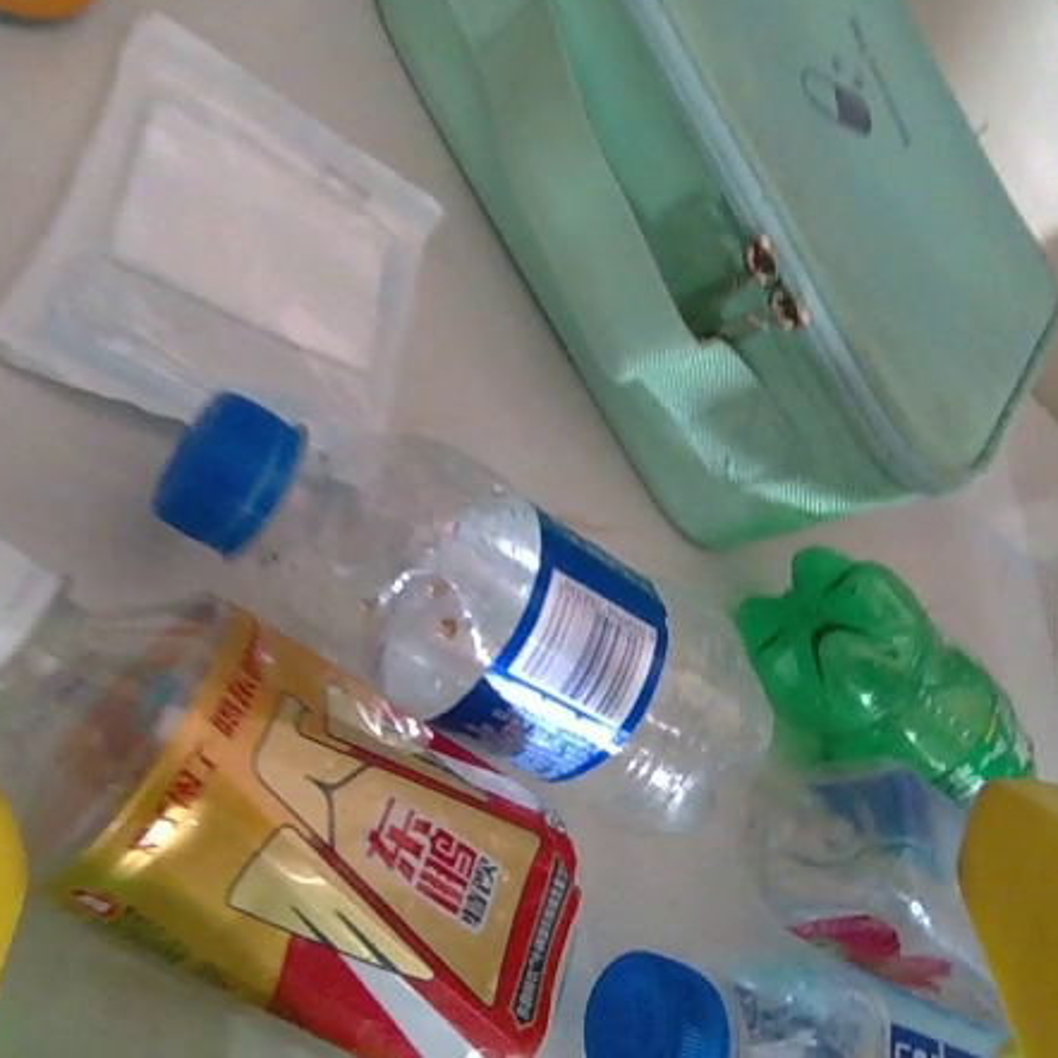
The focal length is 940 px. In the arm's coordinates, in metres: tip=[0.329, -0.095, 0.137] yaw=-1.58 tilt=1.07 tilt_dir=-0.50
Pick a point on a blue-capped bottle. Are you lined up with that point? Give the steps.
Blue-capped bottle: pixel (506, 628)
Going straight down, the gripper lands at: (187, 863)
Error right in the image ≈ 0.062 m
Error up in the image ≈ 0.048 m
Image right, in the arm's axes = (cos(yaw), sin(yaw)) = (cos(-1.58), sin(-1.58)) = (-0.009, -1.000)
Image up, in the arm's axes = (-sin(yaw), cos(yaw)) = (1.000, -0.009)
Move = error right * image right + error up * image up = 0.062 * (-0.009, -1.000) + 0.048 * (1.000, -0.009) = (0.047, -0.062) m
Goal = tip + move = (0.329, -0.095) + (0.047, -0.062) = (0.376, -0.157) m
Distance to move = sqrt(0.047^2 + (-0.062)^2) = 0.078 m
Lined up (within 0.02 m)? 0.078 >= 0.02, so no
